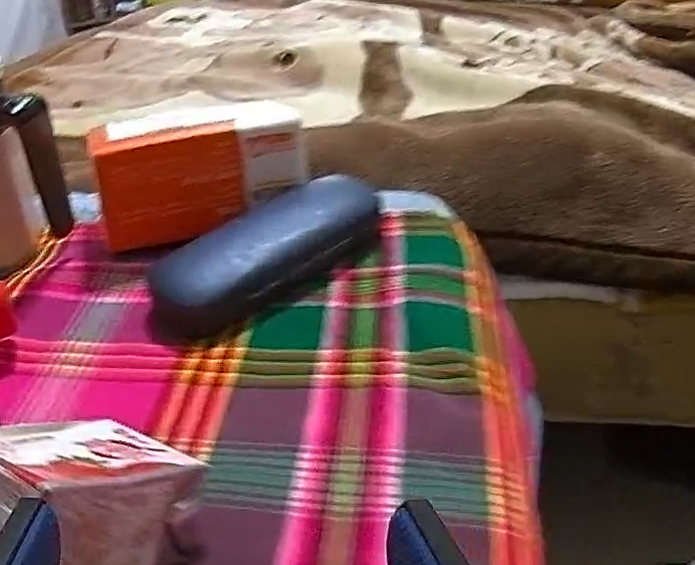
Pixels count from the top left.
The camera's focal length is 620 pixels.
> I'd like the distance from the camera to the point at (x=339, y=456).
around 0.231 meters
> Depth reading at the point at (x=691, y=148)?
around 0.581 meters
> Answer this for the image: the point at (x=453, y=89) closer to the camera than the point at (x=214, y=377)?
no
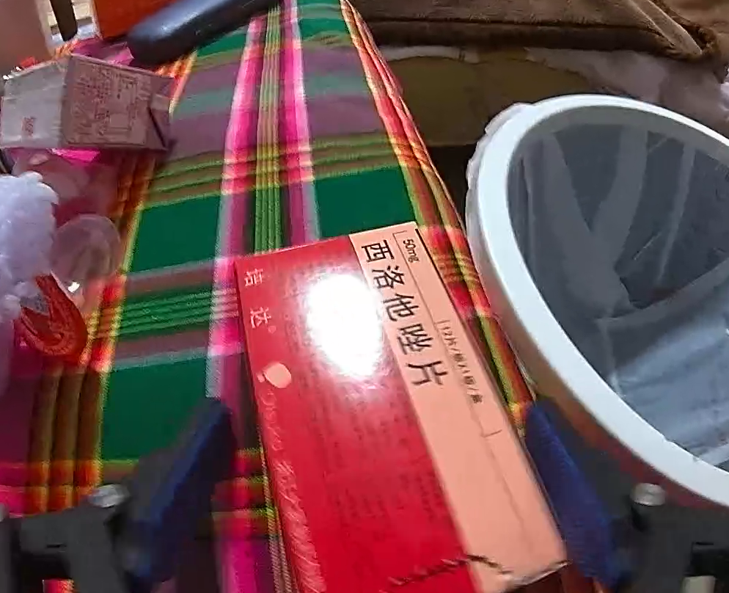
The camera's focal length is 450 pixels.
> I'd like the distance from the camera to the point at (x=280, y=92).
around 0.223 meters
> Depth reading at the point at (x=159, y=186)?
around 0.181 meters
> Answer this for the image: the point at (x=177, y=514) closer to the camera than the point at (x=100, y=326)?
yes
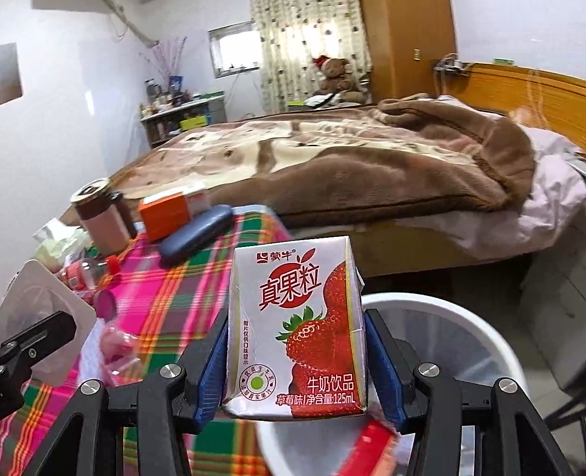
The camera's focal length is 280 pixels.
> I'd like the distance from the camera to the point at (x=100, y=365).
around 0.221 meters
> Depth reading at the point at (x=429, y=268)?
around 0.684 meters
> Answer this for the image: the point at (x=107, y=432) closer to the camera than the point at (x=319, y=142)?
yes
